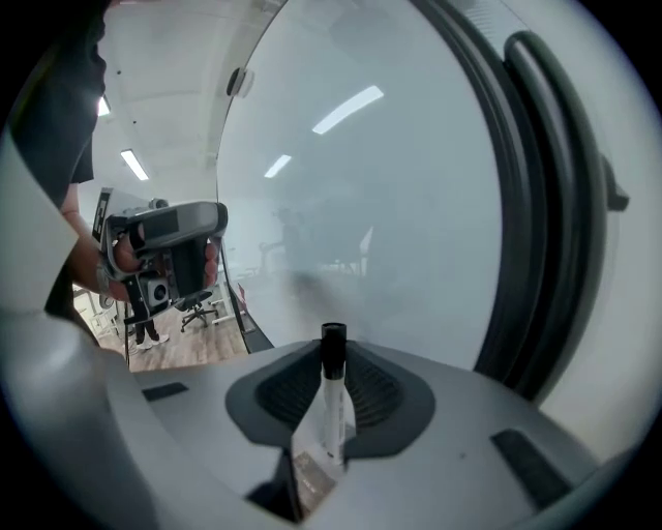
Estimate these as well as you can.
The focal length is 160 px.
(1) How far from the camera would you say the spot at pixel 298,166 is? Answer in a sentence.
Solution: In camera coordinates, the spot at pixel 298,166 has a depth of 155 mm.
(2) In this picture, how far from the camera is the spot at pixel 460,277? Answer in a sentence.
Solution: The distance from the camera to the spot at pixel 460,277 is 67 mm.
(3) Say which is nearer to the lens: the spot at pixel 238,226 or the spot at pixel 359,147. Answer in a sentence.
Solution: In the depth comparison of the spot at pixel 238,226 and the spot at pixel 359,147, the closer one is the spot at pixel 359,147.
